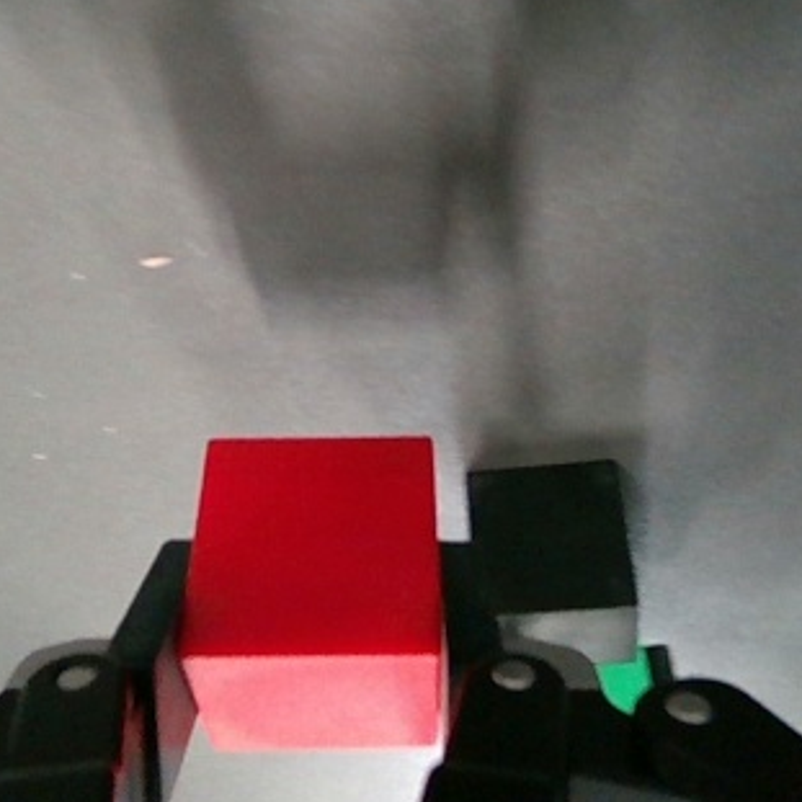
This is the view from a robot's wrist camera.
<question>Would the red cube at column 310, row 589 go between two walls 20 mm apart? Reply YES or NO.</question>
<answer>NO</answer>
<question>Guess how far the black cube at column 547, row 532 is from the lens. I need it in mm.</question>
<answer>215 mm</answer>
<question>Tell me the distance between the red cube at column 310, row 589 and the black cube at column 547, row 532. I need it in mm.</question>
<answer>96 mm</answer>
